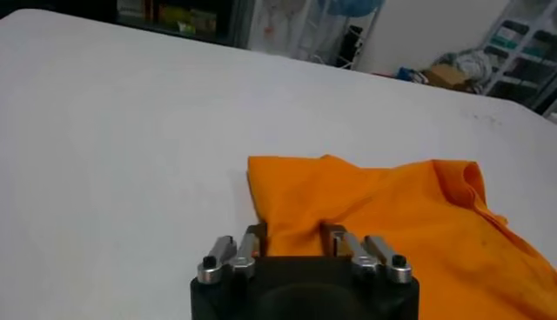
depth of the spot at <214, 108>: 36.4 centimetres
range to the spot at <52, 59>: 34.8 centimetres
the spot at <325, 40> vs the spot at <526, 67> farther: the spot at <526, 67>
range to the spot at <479, 86>: 229.4 centimetres
the spot at <338, 216> distance from lens: 26.2 centimetres
the spot at <92, 156> camera depth: 24.7 centimetres
the spot at <526, 67> ↔ the spot at <325, 40> distance: 170.5 centimetres
